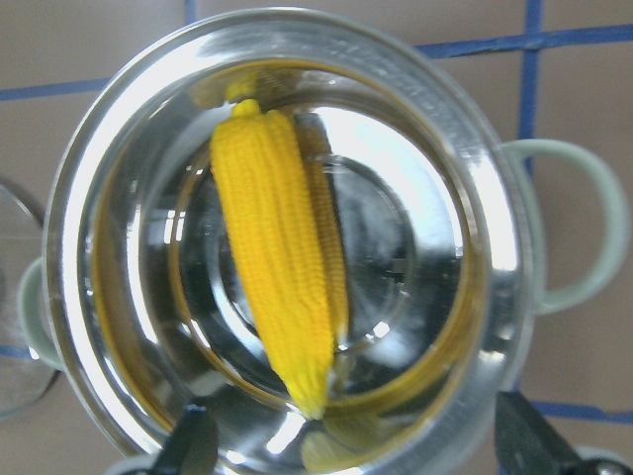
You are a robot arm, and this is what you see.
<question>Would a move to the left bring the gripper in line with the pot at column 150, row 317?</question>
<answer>Yes.</answer>
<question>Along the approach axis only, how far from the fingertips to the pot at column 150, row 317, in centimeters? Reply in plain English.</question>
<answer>Looking down the gripper's axis, the fingertips are behind the pot at column 150, row 317 by 11.9 centimeters.</answer>
